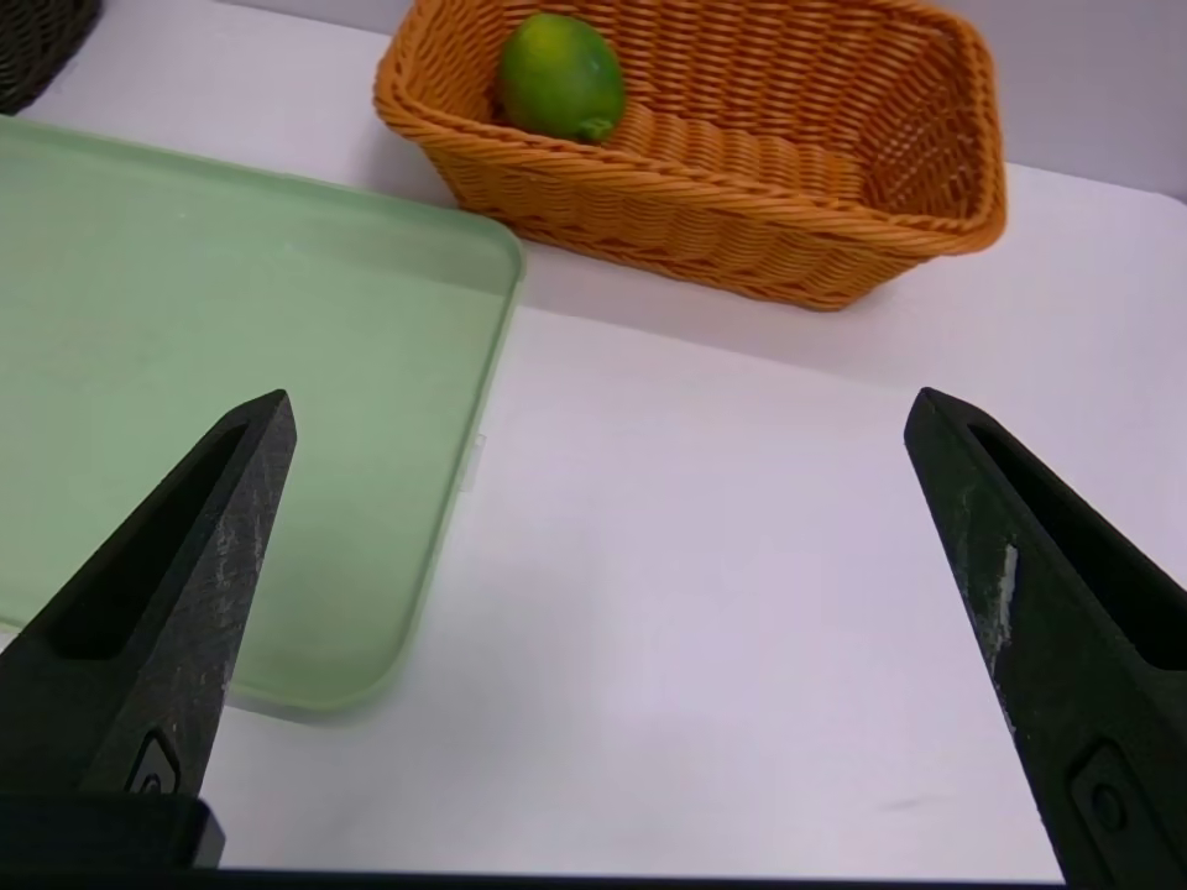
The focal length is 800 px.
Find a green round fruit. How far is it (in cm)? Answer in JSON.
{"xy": [563, 88], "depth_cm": 41.6}
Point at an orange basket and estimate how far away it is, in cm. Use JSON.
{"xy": [826, 144], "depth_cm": 48.3}
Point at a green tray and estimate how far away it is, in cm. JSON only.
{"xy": [30, 288], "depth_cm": 39.9}
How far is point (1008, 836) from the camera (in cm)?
29.9
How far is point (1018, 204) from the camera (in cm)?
49.2
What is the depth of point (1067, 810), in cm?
7.9
